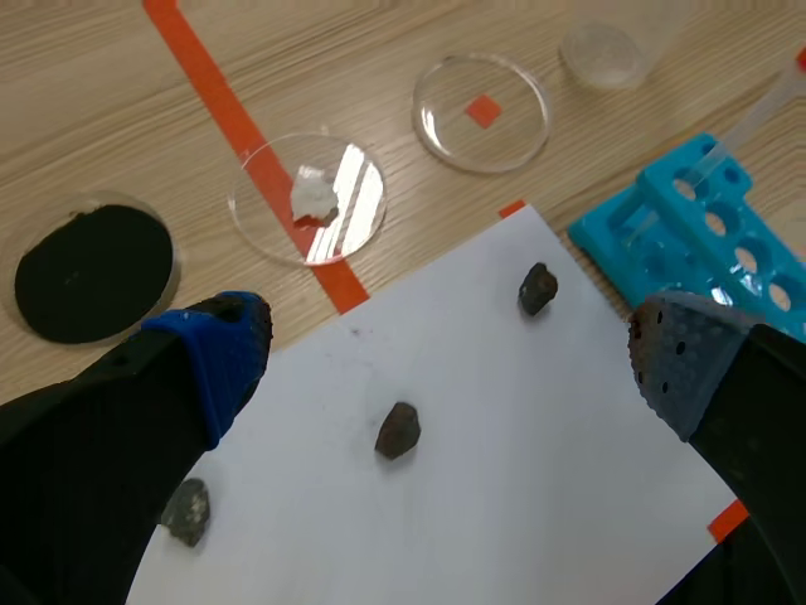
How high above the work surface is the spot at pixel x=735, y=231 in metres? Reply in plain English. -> Relative to the work surface, the height of the spot at pixel x=735, y=231 is 0.071 metres.
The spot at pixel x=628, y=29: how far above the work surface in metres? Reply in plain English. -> Measured up from the work surface, the spot at pixel x=628, y=29 is at 0.047 metres.
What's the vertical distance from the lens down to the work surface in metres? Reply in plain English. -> The lens's height over the work surface is 0.261 metres.
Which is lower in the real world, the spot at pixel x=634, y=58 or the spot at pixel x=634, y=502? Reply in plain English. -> Of the spot at pixel x=634, y=58 and the spot at pixel x=634, y=502, the spot at pixel x=634, y=502 is lower.
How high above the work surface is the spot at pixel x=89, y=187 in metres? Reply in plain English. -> The spot at pixel x=89, y=187 is 0.000 metres above the work surface.
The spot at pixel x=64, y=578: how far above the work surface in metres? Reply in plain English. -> The spot at pixel x=64, y=578 is 0.187 metres above the work surface.
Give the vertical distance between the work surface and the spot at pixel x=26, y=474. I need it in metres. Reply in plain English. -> Relative to the work surface, the height of the spot at pixel x=26, y=474 is 0.198 metres.
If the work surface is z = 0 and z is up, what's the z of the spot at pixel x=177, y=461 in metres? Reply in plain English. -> The spot at pixel x=177, y=461 is 0.168 metres above the work surface.
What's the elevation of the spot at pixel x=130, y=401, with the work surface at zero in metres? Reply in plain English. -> The spot at pixel x=130, y=401 is 0.184 metres above the work surface.
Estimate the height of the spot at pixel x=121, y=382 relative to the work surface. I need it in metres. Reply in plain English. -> Measured up from the work surface, the spot at pixel x=121, y=382 is at 0.188 metres.
